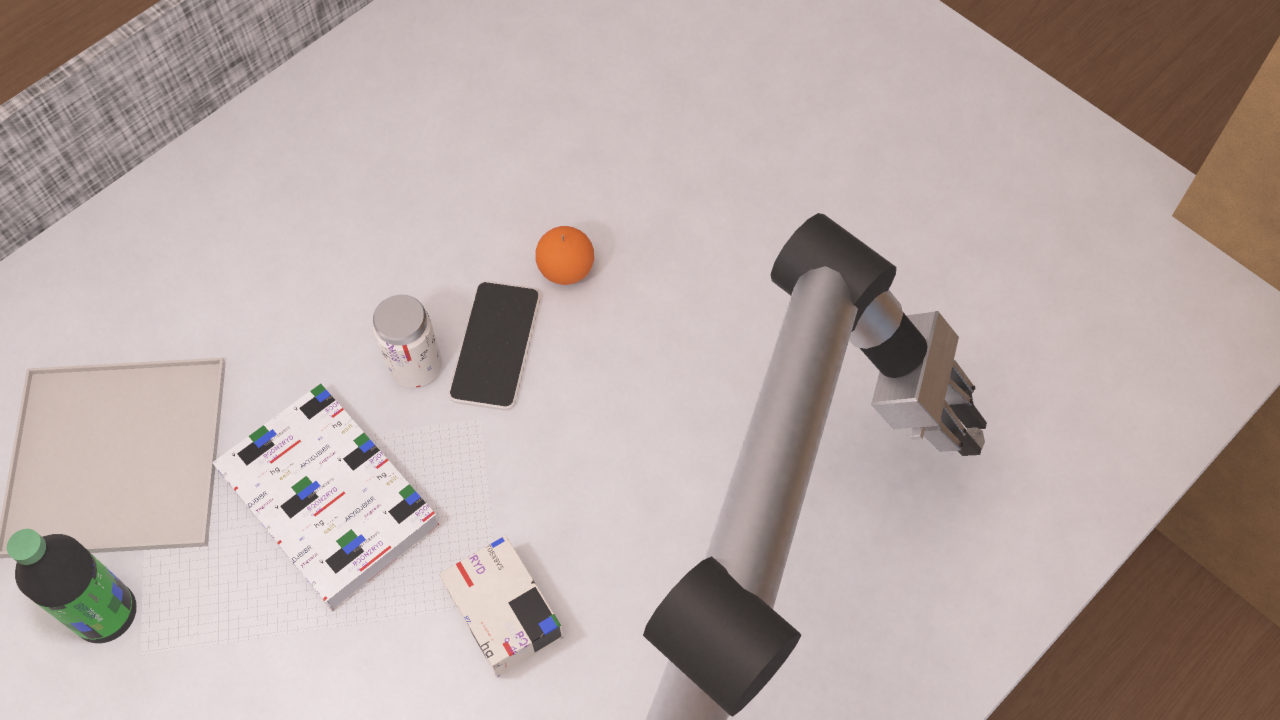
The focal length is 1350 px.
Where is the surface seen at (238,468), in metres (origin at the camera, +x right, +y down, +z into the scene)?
(-0.427, 0.115, 1.434)

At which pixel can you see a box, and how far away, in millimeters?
[501, 605], 1349 millimeters

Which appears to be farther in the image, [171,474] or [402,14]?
[402,14]

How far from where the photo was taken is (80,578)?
1.27m

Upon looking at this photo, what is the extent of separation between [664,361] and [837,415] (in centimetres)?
20.3

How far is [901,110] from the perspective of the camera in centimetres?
169.0

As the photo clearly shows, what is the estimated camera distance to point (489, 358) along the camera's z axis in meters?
1.52

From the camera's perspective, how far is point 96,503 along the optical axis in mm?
1450

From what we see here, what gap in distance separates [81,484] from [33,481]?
0.174 ft

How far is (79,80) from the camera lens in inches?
59.48

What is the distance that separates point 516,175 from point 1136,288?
74.5cm

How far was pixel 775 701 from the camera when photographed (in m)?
1.35

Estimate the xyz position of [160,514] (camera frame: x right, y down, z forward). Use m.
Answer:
(-0.513, 0.165, 1.443)

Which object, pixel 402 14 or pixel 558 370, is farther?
pixel 402 14

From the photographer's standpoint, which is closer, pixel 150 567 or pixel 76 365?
pixel 150 567

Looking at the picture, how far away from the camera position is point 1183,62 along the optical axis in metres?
2.53

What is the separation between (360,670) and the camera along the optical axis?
4.479ft

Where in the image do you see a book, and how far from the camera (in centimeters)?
[327,496], 141.8 centimeters

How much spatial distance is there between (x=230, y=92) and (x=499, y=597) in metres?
0.77
